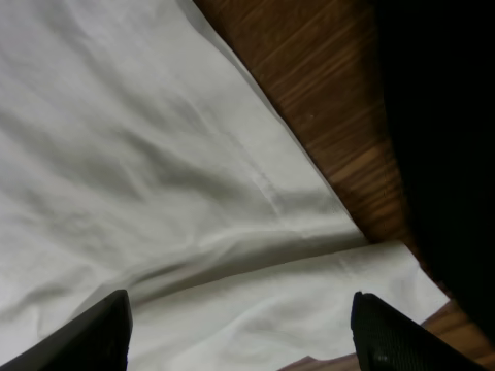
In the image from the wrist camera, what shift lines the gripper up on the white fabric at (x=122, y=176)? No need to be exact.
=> 6 cm to the left and 1 cm up, then it's aligned.
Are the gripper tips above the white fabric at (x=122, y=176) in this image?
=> No.
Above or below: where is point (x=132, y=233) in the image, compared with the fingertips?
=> Point (x=132, y=233) appears above the fingertips in the image.
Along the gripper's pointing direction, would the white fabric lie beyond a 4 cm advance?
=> yes
